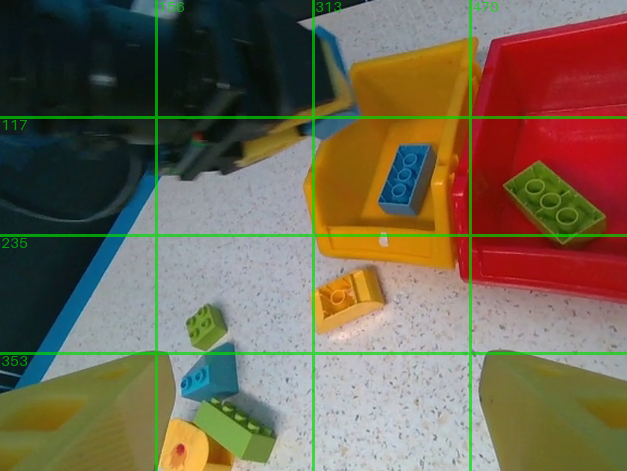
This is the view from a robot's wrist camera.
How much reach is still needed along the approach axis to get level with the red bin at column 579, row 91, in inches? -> 10.4 in.
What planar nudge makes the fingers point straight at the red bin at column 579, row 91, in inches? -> 7.8 in to the right / 0.6 in up.
